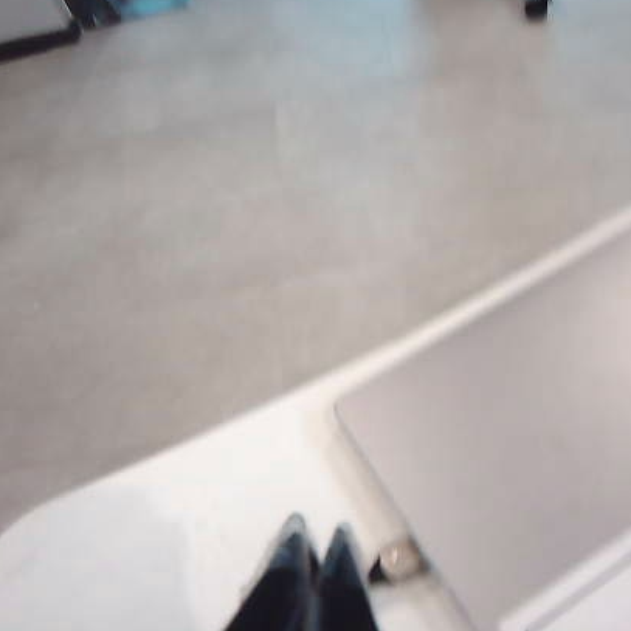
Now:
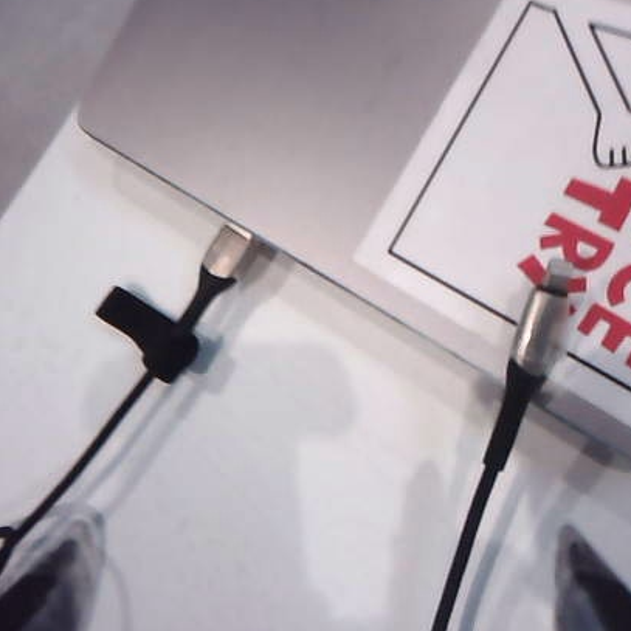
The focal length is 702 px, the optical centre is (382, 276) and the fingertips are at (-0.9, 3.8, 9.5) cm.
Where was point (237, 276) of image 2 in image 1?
[400, 580]
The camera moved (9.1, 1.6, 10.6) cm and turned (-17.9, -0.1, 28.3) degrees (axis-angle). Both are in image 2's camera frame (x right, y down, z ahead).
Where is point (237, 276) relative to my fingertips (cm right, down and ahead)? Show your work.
Match in image 1: (400, 580)
Lens distortion: small
Corrected for the turn = (400, 580) rotated by (17.9, 0.1, -28.3) degrees = (481, 311)
Shift in x = 481 - 237 = 244 px
Pixels from centre = 481 - 382 = 99 px
Depth = (focal length * move right - pixels from centre * move ahead) / shift = (702 * 9.1 - 99 * 10.6) / 244 = (6388.2 - 1049.4) / 244 = 5338.8 / 244 = 21.9 cm
Right of the camera = (x - centre x) * depth / focal length = (237 - 382) * 21.9 / 702 = -4.5 cm
Down from the camera = (y - centre y) * depth / focal length = (276 - 276) * 21.9 / 702 = 0.0 cm
From the fingertips = (right, down, depth) - fingertips = (-4.5, 0.0, 21.9) - (-0.9, 3.8, 9.5) = (-3.6, -3.8, 12.4) cm
Between the fingers? no
